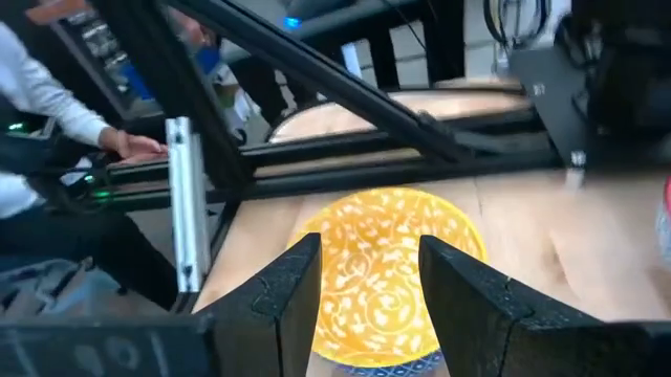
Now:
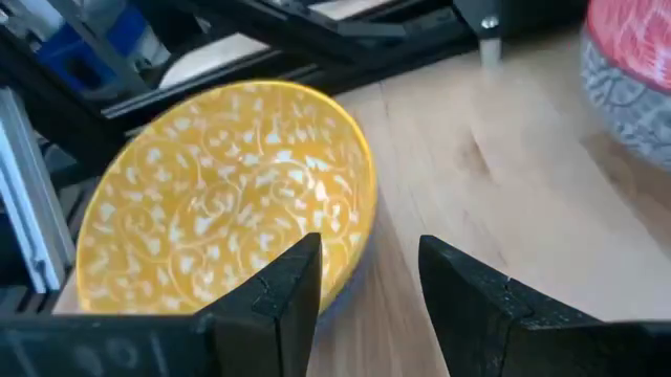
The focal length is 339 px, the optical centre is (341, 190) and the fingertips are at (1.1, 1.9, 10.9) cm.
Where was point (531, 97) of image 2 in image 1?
[605, 225]
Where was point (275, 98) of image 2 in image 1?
[414, 202]
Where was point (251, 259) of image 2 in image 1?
[374, 313]
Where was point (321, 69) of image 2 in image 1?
[427, 160]
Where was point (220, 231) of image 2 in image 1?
[353, 288]
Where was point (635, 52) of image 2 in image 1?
out of view
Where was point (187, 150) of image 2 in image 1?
[343, 226]
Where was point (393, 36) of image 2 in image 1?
[495, 150]
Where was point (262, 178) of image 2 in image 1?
[389, 255]
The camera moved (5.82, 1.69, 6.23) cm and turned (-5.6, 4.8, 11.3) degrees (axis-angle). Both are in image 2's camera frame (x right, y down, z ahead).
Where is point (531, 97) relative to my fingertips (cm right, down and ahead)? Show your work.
Match in image 1: (605, 225)
Lens distortion: small
Corrected for the turn = (605, 225) rotated by (5.6, -4.8, -11.3) degrees = (561, 144)
Disparity in y = 144 - 97 = 47 px
Pixels from centre = 144 - 190 = -46 px
Depth = (focal length * move down - pixels from centre * move ahead) / disparity = (339 * 1.69 - (-46) * 6.23) / 47 = (572.91 - (-286.58)) / 47 = 859.49 / 47 = 18.3 cm
Right of the camera: about 10.4 cm
Down from the camera: about -5.1 cm
From the fingertips = (right, down, depth) - fingertips = (10.4, -5.1, 18.3) - (1.1, 1.9, 10.9) = (9.3, -7.0, 7.4) cm
Between the fingers? no
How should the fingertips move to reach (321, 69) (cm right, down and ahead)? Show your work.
Match in image 1: (427, 160)
Lens distortion: small
Corrected for the turn = (427, 160) rotated by (5.6, -4.8, -11.3) degrees = (388, 114)
Disparity in x = 388 - 321 = 67 px
Pixels from centre = 388 - 341 = 47 px
Depth = (focal length * move right - pixels from centre * move ahead) / disparity = (339 * 5.82 - 47 * 6.23) / 67 = (1972.98 - 292.81) / 67 = 1680.17 / 67 = 25.1 cm
Right of the camera = (x - centre x) * depth / focal length = (321 - 341) * 25.1 / 339 = -1.5 cm
Down from the camera = (y - centre y) * depth / focal length = (69 - 190) * 25.1 / 339 = -9.0 cm
From the fingertips = (right, down, depth) - fingertips = (-1.5, -9.0, 25.1) - (1.1, 1.9, 10.9) = (-2.6, -10.9, 14.2) cm
Between the fingers? no
